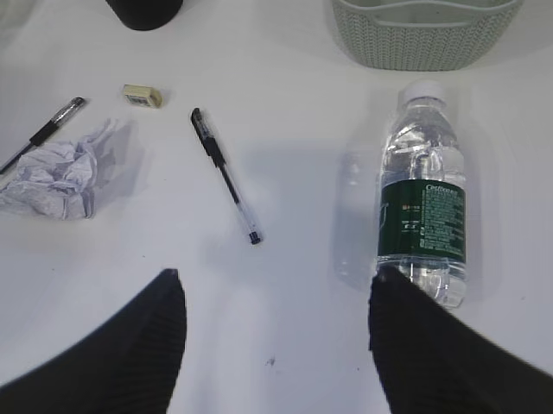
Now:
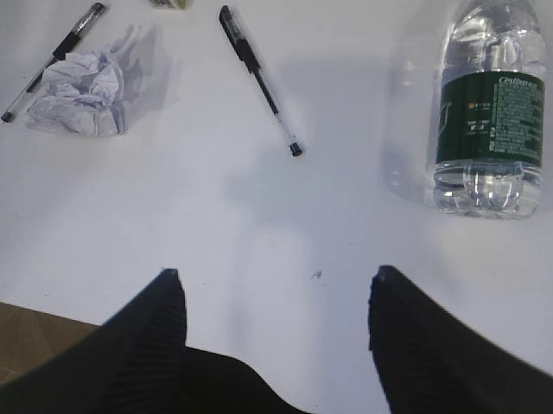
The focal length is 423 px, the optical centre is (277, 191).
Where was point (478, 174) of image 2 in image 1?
[413, 267]
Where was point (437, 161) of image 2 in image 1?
[378, 254]
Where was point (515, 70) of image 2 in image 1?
[439, 179]
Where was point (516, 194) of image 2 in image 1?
[445, 286]
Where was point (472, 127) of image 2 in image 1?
[405, 225]
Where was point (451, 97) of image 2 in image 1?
[388, 198]
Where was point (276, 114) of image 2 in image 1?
[238, 203]
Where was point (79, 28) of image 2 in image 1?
[58, 119]
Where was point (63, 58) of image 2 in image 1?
[40, 145]
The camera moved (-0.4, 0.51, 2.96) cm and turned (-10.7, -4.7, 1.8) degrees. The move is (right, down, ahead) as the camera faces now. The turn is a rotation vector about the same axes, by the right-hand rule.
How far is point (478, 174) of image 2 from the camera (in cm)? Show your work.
Same point in image 1: (413, 267)
Lens distortion: small
Corrected for the turn = (413, 267) rotated by (10.7, 4.7, -1.8) degrees = (451, 183)
Shift in x = 451 - 478 = -27 px
Pixels from centre = 451 - 277 = 174 px
Depth = (focal length * move right - pixels from centre * move ahead) / shift = (423 * (-0.4) - 174 * 2.96) / (-27) = (-169.2 - 515.04) / (-27) = -684.24 / (-27) = 25.3 cm
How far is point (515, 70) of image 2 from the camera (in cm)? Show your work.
Same point in image 1: (439, 179)
Lens distortion: small
Corrected for the turn = (439, 179) rotated by (10.7, 4.7, -1.8) degrees = (483, 91)
Shift in x = 483 - 515 = -32 px
Pixels from centre = 483 - 277 = 206 px
Depth = (focal length * move right - pixels from centre * move ahead) / shift = (423 * (-0.4) - 206 * 2.96) / (-32) = (-169.2 - 609.76) / (-32) = -778.96 / (-32) = 24.3 cm
